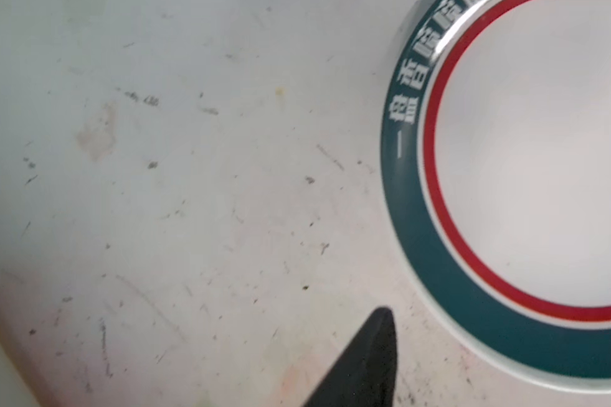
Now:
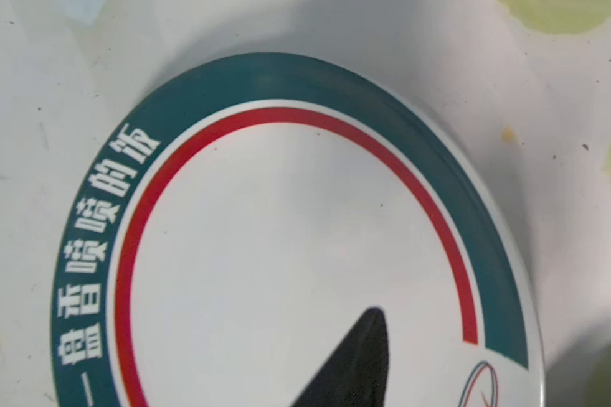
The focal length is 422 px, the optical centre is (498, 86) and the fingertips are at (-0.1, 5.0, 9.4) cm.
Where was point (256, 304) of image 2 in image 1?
[548, 124]
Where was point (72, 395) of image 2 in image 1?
[389, 144]
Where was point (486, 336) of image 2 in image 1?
out of view
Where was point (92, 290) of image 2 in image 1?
[422, 71]
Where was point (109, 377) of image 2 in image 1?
[414, 141]
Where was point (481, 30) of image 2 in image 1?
out of view
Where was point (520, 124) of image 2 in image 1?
out of view
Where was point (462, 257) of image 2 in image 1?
out of view
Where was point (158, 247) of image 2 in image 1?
[484, 56]
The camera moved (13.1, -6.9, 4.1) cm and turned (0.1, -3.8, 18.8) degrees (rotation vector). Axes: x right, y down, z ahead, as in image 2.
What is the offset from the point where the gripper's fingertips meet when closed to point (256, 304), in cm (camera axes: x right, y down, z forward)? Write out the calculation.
Same point in image 1: (548, 124)
Lens distortion: small
Without the rotation = (548, 124) rotated by (-0.1, 3.8, -18.8) degrees = (586, 102)
Disparity in x = 586 - 256 = 330 px
Pixels from centre = 586 - 498 = 88 px
Depth = (focal length * move right - pixels from centre * move ahead) / disparity = (422 * 13.1 - 88 * 4.1) / 330 = (5528.2 - 360.8) / 330 = 5167.4 / 330 = 15.7 cm
Right of the camera: about -9.1 cm
Down from the camera: about 7.6 cm
From the fingertips = (right, down, depth) - fingertips = (-9.1, 7.6, 15.7) - (-0.1, 5.0, 9.4) = (-9.0, 2.6, 6.3) cm
Between the fingers? no
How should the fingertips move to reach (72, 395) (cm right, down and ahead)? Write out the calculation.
Same point in image 1: (389, 144)
Lens distortion: small
Without the rotation = (389, 144) rotated by (-0.1, 3.8, -18.8) degrees = (442, 171)
Disparity in x = 442 - 72 = 370 px
Pixels from centre = 442 - 498 = -56 px
Depth = (focal length * move right - pixels from centre * move ahead) / disparity = (422 * 13.1 - (-56) * 4.1) / 370 = (5528.2 - (-229.6)) / 370 = 5757.8 / 370 = 15.6 cm
Right of the camera: about -15.9 cm
Down from the camera: about 10.7 cm
From the fingertips = (right, down, depth) - fingertips = (-15.9, 10.7, 15.6) - (-0.1, 5.0, 9.4) = (-15.8, 5.7, 6.2) cm
Between the fingers? no
